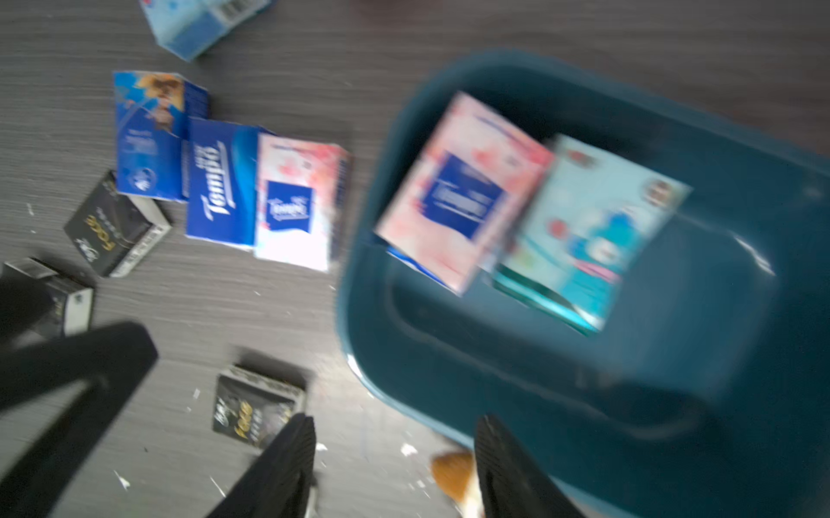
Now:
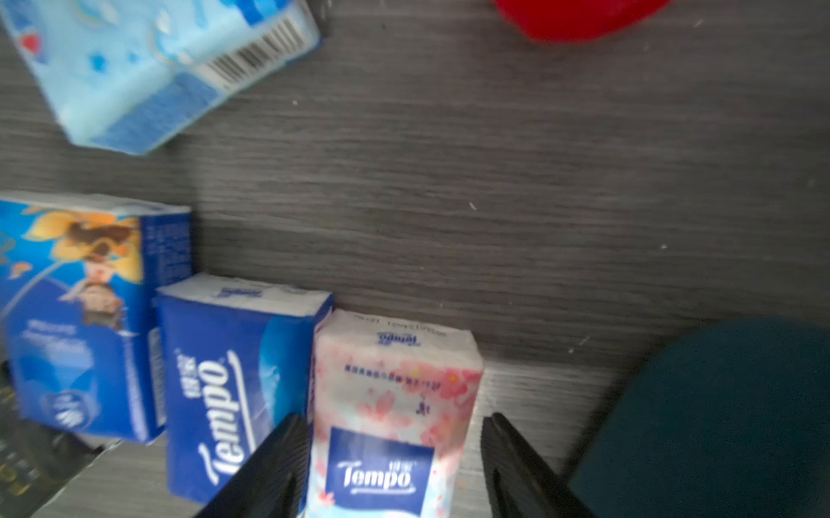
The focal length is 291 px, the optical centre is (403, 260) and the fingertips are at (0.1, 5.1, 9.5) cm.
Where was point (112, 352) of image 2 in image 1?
[166, 144]
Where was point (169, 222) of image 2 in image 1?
[197, 90]
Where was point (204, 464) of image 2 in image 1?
[203, 207]
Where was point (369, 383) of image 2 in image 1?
[284, 154]
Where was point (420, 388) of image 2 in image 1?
[307, 154]
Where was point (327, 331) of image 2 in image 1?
[267, 134]
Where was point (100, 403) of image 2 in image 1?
[158, 174]
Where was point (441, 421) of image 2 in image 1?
[317, 172]
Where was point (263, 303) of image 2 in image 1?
[237, 124]
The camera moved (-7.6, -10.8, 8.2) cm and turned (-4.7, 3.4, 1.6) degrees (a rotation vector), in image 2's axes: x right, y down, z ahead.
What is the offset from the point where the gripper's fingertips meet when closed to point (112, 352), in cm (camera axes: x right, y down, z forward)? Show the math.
Match in image 1: (166, 144)
Lens distortion: small, but non-square pixels can throw off triangulation
Estimated depth ≈ 9.2 cm
Right of the camera ≈ -9.2 cm
Down from the camera ≈ 2.7 cm
Offset = (right, down, depth) − fingertips = (-9.2, 2.7, 9.2) − (0.1, 5.1, 9.5) = (-9.3, -2.4, -0.3) cm
Would closing now pinch that exact spot? no
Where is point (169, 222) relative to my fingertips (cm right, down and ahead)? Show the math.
Match in image 1: (197, 90)
Lens distortion: small, but non-square pixels can throw off triangulation
Estimated depth ≈ 9.7 cm
Right of the camera = (x − centre x) × depth ÷ focal length = (169 − 403) × 9.7 ÷ 291 = -7.8 cm
Down from the camera = (y − centre y) × depth ÷ focal length = (222 − 260) × 9.7 ÷ 291 = -1.3 cm
Offset = (right, down, depth) − fingertips = (-7.8, -1.3, 9.7) − (0.1, 5.1, 9.5) = (-7.9, -6.4, 0.2) cm
Would closing now pinch that exact spot? no
